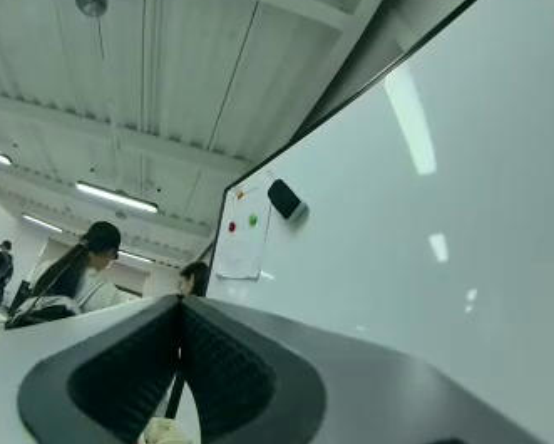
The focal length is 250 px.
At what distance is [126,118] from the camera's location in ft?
6.481

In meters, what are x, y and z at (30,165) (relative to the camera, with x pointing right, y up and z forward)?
(-3.856, 0.766, 2.707)

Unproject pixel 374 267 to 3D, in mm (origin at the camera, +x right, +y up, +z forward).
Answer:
(142, -67, 392)

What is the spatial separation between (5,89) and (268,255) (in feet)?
10.681

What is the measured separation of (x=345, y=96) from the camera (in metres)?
1.539

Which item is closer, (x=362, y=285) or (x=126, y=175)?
(x=362, y=285)

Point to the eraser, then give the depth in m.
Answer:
[283,200], 0.564 m

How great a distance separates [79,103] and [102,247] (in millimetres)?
1906

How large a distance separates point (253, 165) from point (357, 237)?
225.8 cm

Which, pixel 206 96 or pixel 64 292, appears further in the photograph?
pixel 206 96

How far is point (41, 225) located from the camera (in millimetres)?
3567

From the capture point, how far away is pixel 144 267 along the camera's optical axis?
4.733 metres

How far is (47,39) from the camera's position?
109.7cm

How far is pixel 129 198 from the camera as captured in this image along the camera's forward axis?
276.0 cm

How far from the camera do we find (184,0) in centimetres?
110.9

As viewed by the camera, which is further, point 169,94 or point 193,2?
point 169,94

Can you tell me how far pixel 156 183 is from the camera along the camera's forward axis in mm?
2977

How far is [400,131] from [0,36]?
289.1 cm
